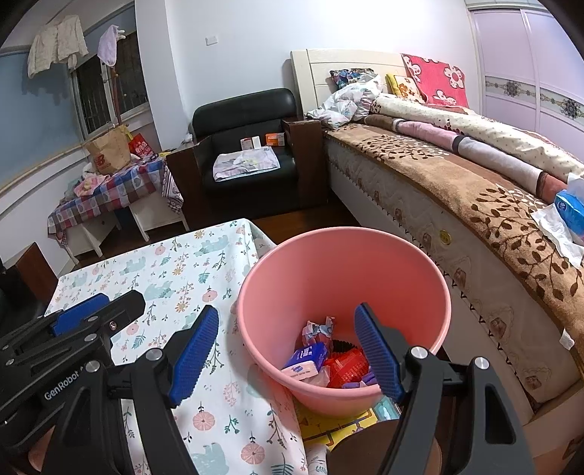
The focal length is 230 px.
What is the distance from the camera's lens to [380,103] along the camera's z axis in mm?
1091

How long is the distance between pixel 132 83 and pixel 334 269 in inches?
92.97

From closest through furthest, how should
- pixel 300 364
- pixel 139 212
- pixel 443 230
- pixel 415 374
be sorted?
pixel 415 374, pixel 300 364, pixel 443 230, pixel 139 212

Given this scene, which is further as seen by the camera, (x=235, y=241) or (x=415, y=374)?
(x=235, y=241)

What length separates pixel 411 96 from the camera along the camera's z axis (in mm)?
1466

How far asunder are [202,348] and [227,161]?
1355mm

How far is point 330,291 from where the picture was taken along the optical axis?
1.143 feet

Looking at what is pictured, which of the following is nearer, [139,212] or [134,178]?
[134,178]

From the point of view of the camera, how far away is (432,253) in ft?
1.75

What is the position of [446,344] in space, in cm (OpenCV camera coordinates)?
(42.2, 28.3, 47.9)

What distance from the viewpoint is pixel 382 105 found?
1076mm

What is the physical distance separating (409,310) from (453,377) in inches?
8.89

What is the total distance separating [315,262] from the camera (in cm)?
31.9

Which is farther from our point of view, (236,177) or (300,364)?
(236,177)

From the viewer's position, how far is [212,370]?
0.656 ft

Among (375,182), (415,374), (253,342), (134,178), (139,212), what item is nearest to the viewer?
(415,374)

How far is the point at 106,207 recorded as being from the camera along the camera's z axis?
1.20 m

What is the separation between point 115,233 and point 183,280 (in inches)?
77.43

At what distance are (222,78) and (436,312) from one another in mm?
2011

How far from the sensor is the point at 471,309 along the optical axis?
39.0 centimetres

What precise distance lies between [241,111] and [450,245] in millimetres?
1600

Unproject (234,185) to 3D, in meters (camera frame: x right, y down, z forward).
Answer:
(-0.318, -0.286, 1.238)

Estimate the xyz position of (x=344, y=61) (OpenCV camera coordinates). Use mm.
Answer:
(417, -1402, 1426)
